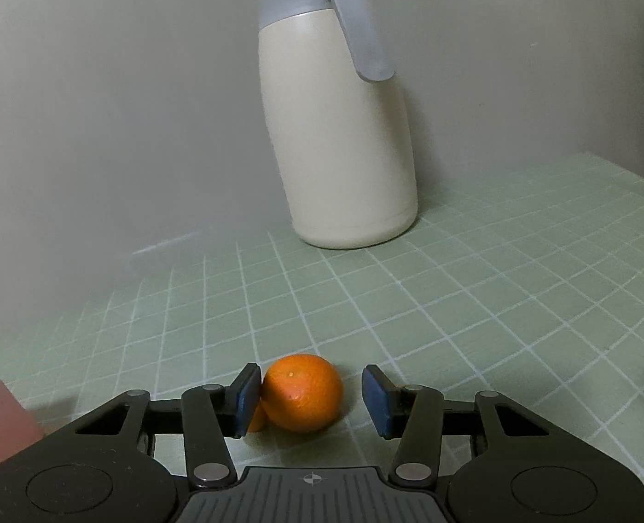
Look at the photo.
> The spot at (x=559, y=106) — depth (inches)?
17.2 in
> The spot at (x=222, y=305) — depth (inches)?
10.9 in
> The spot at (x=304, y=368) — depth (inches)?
5.9 in
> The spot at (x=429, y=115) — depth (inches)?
15.9 in
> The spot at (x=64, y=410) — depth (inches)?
7.5 in
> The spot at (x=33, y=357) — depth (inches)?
10.3 in
